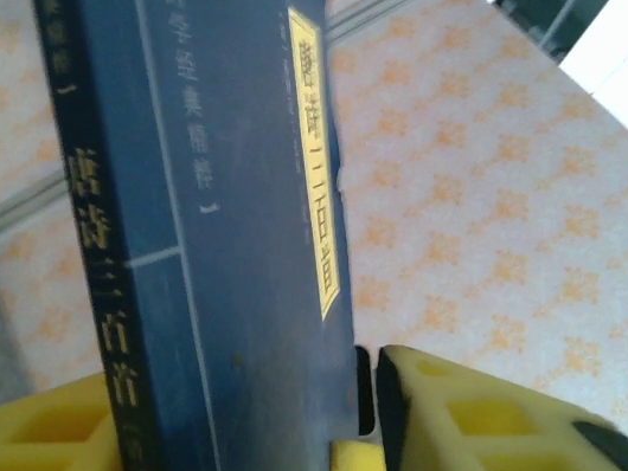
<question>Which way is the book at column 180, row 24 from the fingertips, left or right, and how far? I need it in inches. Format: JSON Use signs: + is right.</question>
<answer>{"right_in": -0.5}</answer>
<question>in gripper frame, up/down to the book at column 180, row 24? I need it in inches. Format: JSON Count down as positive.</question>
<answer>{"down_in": -2.6}</answer>
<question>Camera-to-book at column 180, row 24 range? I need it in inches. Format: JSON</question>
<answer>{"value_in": 2.4}</answer>
